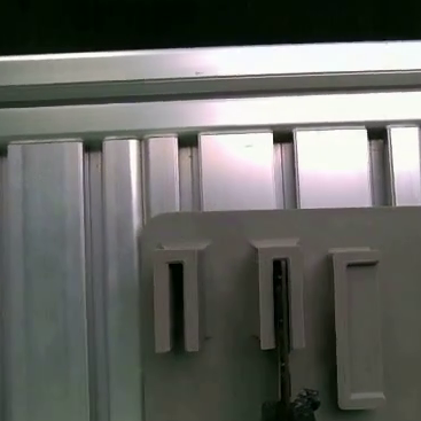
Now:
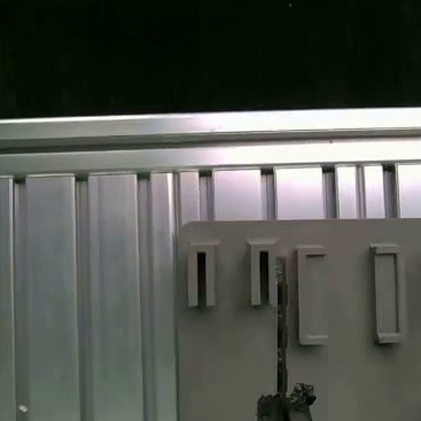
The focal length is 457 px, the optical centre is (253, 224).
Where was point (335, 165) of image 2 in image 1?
[387, 126]
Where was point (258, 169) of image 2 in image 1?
[269, 132]
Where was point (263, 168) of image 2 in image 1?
[276, 130]
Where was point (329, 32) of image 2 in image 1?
[339, 16]
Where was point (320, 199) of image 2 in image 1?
[366, 176]
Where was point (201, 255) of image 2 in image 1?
[175, 266]
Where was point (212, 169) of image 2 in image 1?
[199, 133]
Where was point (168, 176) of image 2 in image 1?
[130, 144]
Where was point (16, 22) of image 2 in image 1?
out of view
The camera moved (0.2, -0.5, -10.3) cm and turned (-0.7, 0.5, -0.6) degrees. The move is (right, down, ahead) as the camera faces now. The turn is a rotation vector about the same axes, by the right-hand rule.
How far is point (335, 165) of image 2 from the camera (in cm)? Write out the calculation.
In image 1: (387, 126)
Lens distortion: small
Without the rotation = (387, 126) rotated by (0.7, -0.5, 0.6) degrees = (384, 122)
Disparity in x = 384 - 335 = 49 px
Pixels from centre = 384 - 253 = 131 px
Depth = (focal length · move right - pixels from centre · move ahead) / disparity = (457 · 0.2 - 131 · (-10.3)) / 49 = (91.4 - (-1349.3)) / 49 = 1440.7 / 49 = 29.4 cm
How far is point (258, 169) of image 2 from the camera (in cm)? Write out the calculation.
In image 1: (269, 132)
Lens distortion: small
Without the rotation = (269, 132) rotated by (0.7, -0.5, 0.6) degrees = (266, 126)
Disparity in y = 126 - 169 = -43 px
Pixels from centre = 126 - 224 = -98 px
Depth = (focal length · move down - pixels from centre · move ahead) / disparity = (457 · (-0.5) - (-98) · (-10.3)) / (-43) = (-228.5 - 1009.4) / (-43) = -1237.9 / (-43) = 28.8 cm
